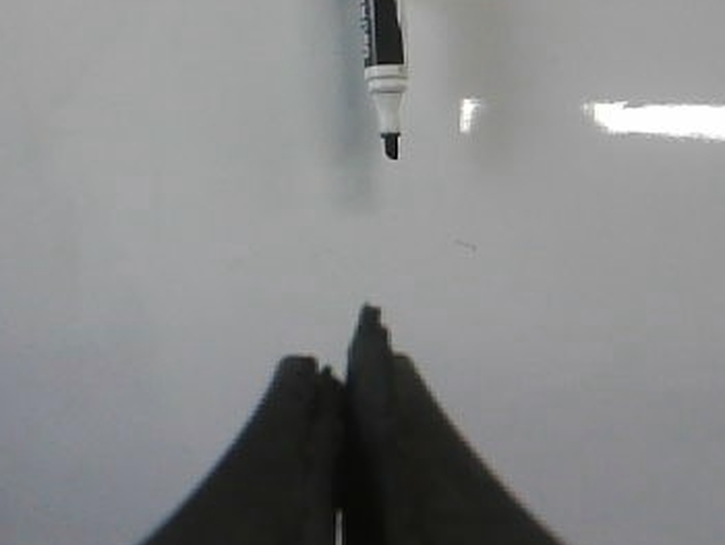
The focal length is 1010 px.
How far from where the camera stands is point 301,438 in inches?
4.08

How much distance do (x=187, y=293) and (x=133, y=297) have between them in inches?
0.75

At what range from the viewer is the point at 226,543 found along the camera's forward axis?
0.259 feet

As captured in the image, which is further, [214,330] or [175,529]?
[214,330]

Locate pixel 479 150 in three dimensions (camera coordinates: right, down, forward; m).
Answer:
(0.041, -0.042, 0.350)

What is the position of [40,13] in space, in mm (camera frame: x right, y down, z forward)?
(-113, -91, 351)

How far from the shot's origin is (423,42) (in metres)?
0.348

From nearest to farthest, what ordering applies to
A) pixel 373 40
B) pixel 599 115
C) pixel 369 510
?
pixel 369 510 → pixel 373 40 → pixel 599 115

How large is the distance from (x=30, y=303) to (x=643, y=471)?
22.0 centimetres

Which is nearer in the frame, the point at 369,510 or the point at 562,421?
the point at 369,510

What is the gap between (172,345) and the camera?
357 mm

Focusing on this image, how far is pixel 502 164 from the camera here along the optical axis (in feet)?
1.147

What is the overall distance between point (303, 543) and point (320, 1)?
29.2 centimetres

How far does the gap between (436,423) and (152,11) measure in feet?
0.917

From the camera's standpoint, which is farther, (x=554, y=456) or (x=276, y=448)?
(x=554, y=456)

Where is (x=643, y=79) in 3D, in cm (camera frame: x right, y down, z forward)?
(9.6, -6.6, 34.7)

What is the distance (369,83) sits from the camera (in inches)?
12.89

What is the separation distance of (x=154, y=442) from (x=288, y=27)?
15.2 cm

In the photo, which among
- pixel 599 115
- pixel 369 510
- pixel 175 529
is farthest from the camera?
pixel 599 115

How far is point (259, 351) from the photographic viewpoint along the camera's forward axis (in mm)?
356

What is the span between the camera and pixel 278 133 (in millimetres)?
352

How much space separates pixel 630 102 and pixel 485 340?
96 mm

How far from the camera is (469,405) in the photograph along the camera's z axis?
0.355m
